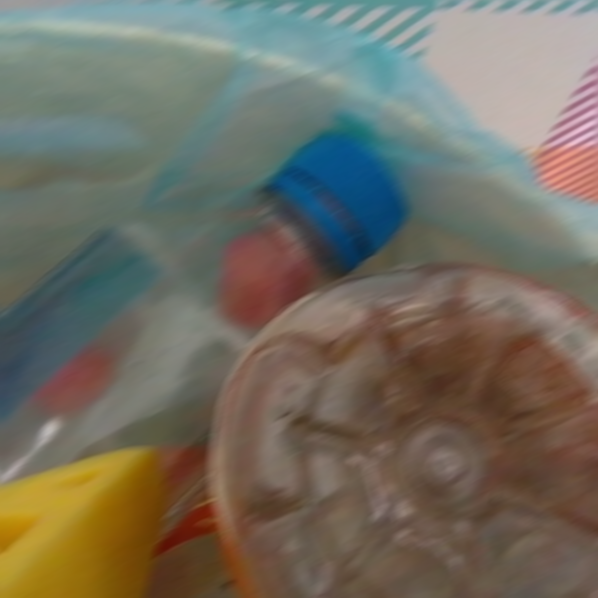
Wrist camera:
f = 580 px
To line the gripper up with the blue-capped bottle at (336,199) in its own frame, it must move 1 in up.
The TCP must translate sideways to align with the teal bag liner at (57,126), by 3 in to the left.
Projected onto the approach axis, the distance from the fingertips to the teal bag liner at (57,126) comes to 3 in.
